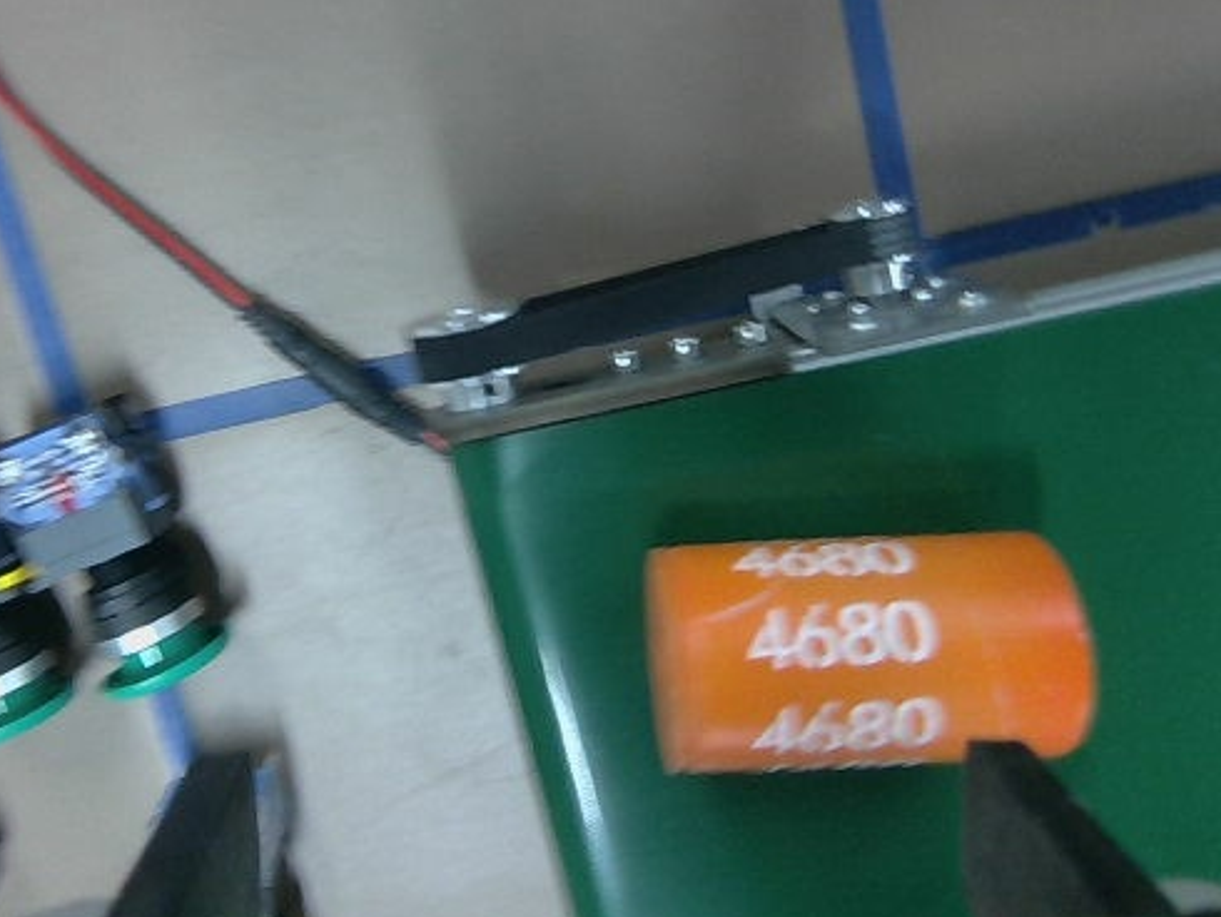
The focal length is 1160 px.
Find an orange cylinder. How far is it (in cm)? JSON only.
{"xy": [865, 651], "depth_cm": 23.5}
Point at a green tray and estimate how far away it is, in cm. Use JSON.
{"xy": [1132, 434], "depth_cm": 25.5}
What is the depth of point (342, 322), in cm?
32.5
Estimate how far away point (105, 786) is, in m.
0.359
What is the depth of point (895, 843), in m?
0.273
